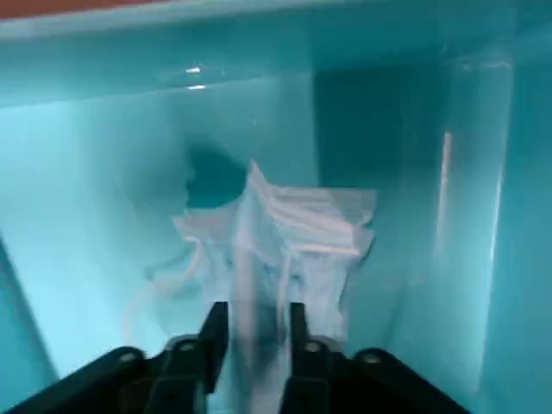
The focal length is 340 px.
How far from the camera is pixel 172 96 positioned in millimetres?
170

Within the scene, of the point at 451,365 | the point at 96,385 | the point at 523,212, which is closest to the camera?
the point at 96,385

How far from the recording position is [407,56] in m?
0.16

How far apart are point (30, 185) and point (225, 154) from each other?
111 mm

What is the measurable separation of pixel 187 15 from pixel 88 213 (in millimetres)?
154

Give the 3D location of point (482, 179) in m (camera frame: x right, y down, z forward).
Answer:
(0.114, -0.018, 0.185)

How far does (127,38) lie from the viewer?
8.1cm

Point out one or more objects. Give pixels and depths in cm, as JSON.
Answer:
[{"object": "used mask", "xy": [303, 234], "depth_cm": 17.6}]

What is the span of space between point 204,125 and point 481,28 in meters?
0.13

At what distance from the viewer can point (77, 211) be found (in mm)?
190

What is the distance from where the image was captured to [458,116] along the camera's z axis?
0.17 metres

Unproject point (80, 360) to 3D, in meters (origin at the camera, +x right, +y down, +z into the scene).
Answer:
(-0.132, 0.100, 0.223)

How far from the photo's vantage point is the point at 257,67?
15.3 cm

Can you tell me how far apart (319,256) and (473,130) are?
0.348ft

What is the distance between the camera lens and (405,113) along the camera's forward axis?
17.4 centimetres

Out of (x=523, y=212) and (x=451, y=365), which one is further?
(x=451, y=365)

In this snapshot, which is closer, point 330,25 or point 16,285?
point 330,25

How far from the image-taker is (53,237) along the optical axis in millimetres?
195
